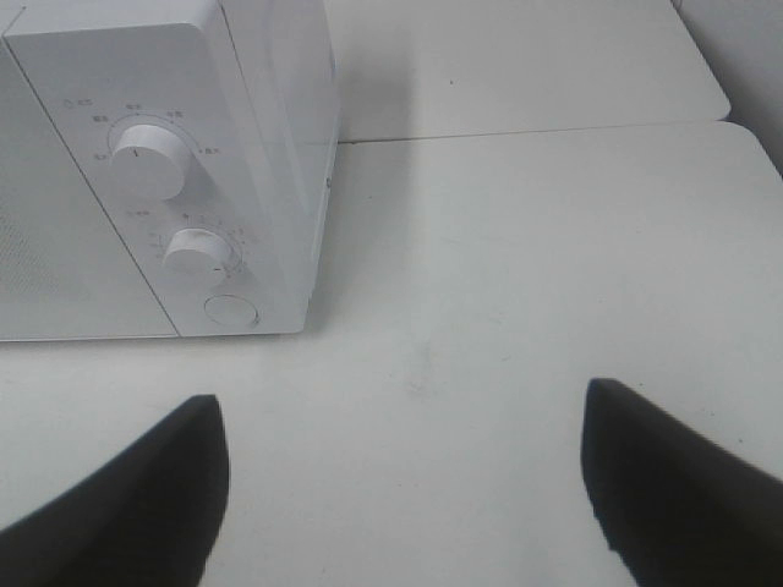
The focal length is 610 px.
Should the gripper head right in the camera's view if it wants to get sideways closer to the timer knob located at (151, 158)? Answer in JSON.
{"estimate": "no"}
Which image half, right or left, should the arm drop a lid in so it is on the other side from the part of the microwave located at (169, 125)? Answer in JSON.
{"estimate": "right"}
